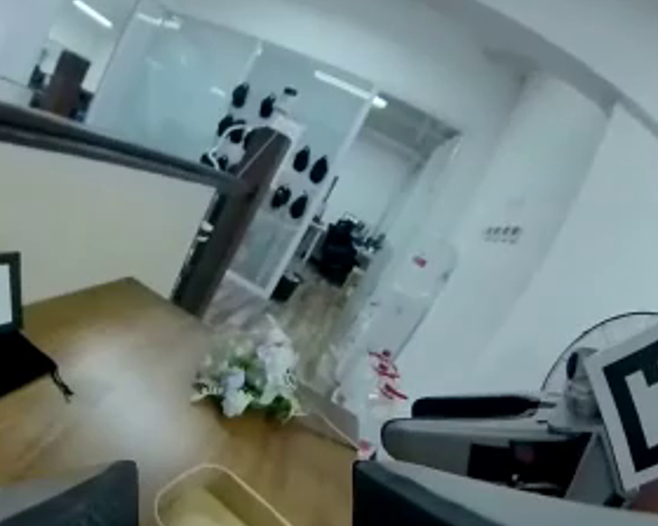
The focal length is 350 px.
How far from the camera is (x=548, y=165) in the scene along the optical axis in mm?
1856

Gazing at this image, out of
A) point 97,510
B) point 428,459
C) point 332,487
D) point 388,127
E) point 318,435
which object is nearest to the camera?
point 97,510

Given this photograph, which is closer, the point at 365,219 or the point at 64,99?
the point at 64,99

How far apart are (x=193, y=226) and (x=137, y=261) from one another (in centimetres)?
24.3

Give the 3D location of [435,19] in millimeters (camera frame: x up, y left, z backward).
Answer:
(2168, -1040, -2945)

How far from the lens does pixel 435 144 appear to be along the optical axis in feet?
13.457

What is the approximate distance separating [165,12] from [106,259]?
3.968 m

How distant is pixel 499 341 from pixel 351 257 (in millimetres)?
3461

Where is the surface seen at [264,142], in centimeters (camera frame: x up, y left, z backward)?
(52.5, 26.3, -147.9)

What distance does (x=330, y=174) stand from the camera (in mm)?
3340

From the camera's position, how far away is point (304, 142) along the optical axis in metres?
3.325

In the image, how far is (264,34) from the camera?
10.220 feet

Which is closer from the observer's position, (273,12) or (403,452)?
(403,452)

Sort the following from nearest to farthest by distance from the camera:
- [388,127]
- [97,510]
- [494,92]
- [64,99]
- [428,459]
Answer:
[97,510] → [428,459] → [64,99] → [494,92] → [388,127]

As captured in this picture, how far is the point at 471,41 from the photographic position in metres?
2.962

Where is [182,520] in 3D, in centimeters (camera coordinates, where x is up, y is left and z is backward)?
(-26.0, 13.6, -28.2)

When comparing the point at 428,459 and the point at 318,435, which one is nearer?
the point at 428,459

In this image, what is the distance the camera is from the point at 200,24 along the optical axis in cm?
321.0

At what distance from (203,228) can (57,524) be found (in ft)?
4.143

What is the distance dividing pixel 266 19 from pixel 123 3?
1.465 metres

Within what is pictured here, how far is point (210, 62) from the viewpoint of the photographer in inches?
128.40

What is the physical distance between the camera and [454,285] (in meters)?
2.366

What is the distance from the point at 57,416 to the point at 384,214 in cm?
441.6
